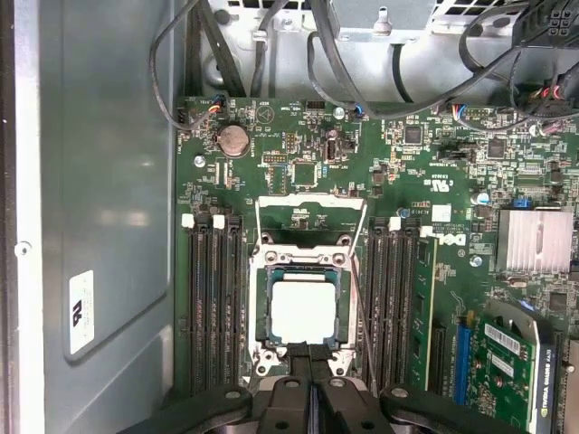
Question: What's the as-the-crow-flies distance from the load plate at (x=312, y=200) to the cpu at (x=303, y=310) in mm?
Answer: ~77 mm

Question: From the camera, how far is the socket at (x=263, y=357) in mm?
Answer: ~252 mm

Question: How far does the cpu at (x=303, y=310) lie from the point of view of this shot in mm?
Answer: ~247 mm

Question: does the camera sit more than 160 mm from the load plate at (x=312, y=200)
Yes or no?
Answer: Yes

